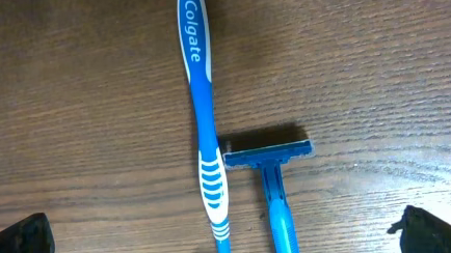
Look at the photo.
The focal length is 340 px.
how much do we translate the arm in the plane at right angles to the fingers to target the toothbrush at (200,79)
The move is 0.6 centimeters to the left and 2.1 centimeters up.
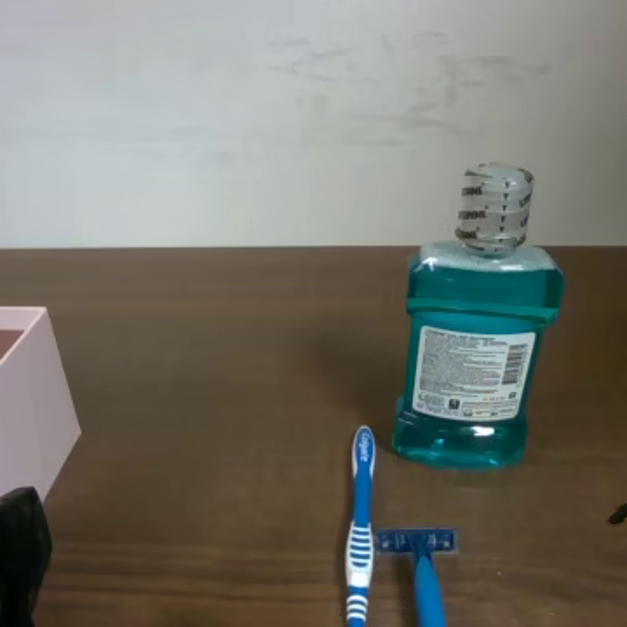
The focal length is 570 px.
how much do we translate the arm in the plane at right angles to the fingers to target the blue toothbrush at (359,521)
The move is 2.0 centimeters to the right and 14.4 centimeters down.
